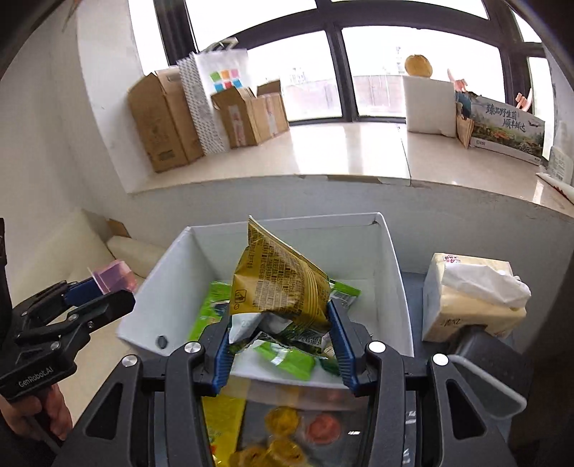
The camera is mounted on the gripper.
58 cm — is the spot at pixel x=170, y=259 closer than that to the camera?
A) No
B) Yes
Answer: B)
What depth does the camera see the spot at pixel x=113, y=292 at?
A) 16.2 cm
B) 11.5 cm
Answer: B)
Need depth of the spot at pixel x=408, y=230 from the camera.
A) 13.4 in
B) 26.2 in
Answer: A)
